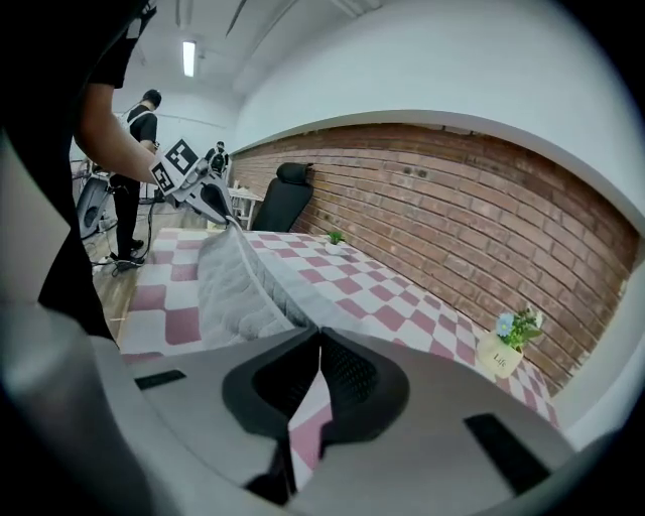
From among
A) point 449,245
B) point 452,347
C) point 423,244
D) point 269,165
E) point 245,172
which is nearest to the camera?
point 452,347

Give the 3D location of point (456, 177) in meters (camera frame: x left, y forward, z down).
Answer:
(-0.524, 0.450, -0.305)

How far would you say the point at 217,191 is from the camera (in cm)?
28.6

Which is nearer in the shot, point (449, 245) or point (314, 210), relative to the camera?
point (449, 245)

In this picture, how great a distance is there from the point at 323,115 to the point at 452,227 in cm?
96.6

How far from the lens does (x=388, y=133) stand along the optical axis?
24.66 inches

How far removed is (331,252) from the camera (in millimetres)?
589

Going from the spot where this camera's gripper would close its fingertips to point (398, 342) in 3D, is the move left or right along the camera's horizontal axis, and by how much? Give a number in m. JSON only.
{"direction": "right", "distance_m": 0.155}

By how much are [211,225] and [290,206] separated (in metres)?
0.595

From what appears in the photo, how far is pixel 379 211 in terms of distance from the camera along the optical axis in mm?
704

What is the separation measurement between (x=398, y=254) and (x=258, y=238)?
590 millimetres

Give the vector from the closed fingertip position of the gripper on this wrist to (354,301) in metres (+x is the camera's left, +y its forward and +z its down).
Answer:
(-0.080, 0.243, 0.059)

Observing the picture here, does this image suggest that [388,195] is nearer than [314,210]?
Yes

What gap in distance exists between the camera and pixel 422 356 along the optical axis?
0.197 feet

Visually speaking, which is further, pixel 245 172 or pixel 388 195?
pixel 245 172

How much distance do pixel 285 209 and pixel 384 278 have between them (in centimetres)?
78.6

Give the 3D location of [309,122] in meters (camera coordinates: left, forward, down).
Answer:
(0.096, 0.853, -0.916)

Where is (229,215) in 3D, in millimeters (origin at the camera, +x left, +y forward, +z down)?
(211, 302, -89)

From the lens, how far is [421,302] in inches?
17.51

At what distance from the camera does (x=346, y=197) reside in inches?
33.05

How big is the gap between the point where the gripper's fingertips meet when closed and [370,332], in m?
0.212

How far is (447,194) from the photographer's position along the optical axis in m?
0.483

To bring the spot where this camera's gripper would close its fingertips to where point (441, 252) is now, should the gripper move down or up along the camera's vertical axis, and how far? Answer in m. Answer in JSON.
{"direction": "up", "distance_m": 0.062}

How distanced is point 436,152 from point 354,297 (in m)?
0.690

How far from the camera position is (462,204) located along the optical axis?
448 millimetres

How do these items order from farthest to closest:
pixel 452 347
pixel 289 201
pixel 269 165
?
pixel 269 165, pixel 289 201, pixel 452 347

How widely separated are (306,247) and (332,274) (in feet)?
0.631
